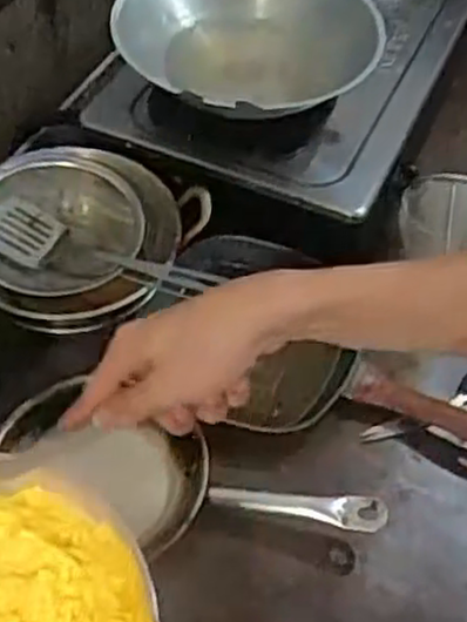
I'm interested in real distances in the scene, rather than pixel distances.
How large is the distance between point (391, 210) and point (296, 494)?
1.197ft

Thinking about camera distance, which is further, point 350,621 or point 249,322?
point 350,621

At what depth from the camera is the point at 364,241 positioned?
3.418 ft

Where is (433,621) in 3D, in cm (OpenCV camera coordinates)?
(18.6, 28.7, 81.2)

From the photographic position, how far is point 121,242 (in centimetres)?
95.1

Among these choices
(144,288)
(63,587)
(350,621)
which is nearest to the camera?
(63,587)

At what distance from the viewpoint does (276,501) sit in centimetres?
84.7

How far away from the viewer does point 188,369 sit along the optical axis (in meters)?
0.494

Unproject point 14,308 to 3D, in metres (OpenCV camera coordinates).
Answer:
(-0.225, -0.004, 0.898)

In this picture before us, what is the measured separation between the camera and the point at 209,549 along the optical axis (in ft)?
2.708

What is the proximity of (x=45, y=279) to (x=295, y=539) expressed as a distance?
37.5 cm

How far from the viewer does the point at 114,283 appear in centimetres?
91.9

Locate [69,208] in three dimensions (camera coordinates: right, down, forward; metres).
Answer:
(-0.189, -0.119, 1.001)

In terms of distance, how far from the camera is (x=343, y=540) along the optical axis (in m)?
0.845

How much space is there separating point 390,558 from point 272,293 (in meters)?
0.458

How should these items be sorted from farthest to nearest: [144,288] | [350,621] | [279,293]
[144,288], [350,621], [279,293]

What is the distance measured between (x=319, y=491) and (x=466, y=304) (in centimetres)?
45.1

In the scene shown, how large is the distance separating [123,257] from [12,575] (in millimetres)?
379

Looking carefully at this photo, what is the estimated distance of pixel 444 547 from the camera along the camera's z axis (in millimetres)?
850

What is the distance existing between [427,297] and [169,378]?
152 mm

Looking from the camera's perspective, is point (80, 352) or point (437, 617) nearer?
point (437, 617)

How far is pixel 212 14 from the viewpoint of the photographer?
3.593 ft
